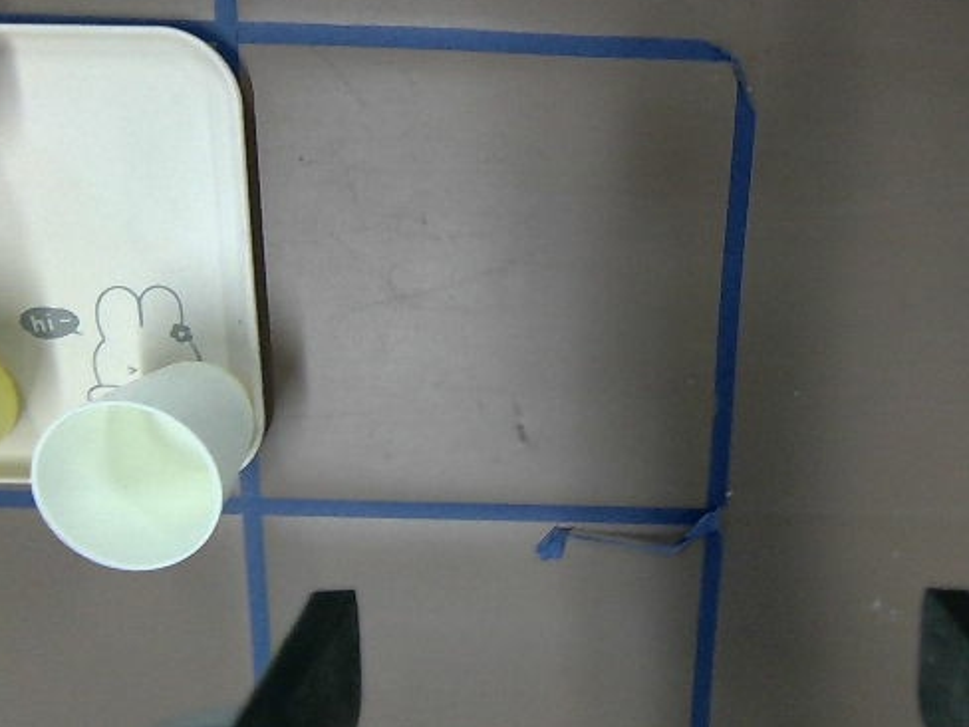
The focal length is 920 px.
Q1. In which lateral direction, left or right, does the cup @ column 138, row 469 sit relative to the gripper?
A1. left

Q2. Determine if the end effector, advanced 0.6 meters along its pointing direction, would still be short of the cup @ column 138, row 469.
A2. no

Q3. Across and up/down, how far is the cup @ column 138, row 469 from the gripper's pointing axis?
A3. left: 0.225 meters and down: 0.067 meters

